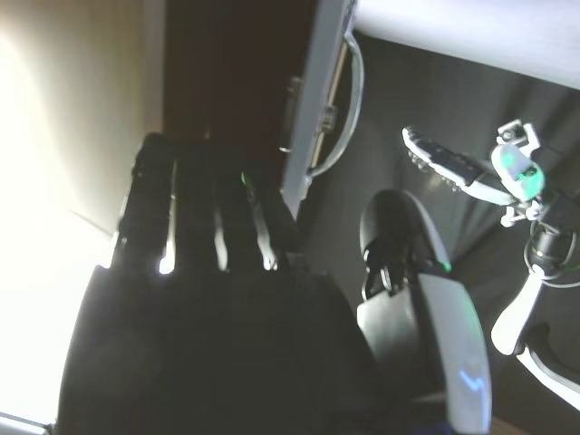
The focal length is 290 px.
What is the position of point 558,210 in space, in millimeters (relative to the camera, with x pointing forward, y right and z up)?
(422, 412, 35)

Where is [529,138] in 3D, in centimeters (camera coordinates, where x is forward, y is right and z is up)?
(41.8, 36.2, 14.5)

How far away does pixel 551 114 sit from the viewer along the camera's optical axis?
0.679 metres

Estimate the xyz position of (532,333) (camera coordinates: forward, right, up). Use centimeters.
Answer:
(52.4, 46.0, -18.9)

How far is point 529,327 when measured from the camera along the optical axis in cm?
52.5

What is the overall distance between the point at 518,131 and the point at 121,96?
529mm

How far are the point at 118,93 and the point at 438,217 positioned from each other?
2.932 ft

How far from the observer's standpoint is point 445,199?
83.8 cm

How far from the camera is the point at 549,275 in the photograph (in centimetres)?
47.2

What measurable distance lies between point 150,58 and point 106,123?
52 millimetres

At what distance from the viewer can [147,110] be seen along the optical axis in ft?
0.482

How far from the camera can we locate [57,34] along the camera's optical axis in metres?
0.146

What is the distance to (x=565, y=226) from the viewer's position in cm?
43.1

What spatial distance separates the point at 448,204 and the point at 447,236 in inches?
4.14

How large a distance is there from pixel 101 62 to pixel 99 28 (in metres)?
0.015

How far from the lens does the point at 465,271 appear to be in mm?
902

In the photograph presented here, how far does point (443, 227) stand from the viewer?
870 mm

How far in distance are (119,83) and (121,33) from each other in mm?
24
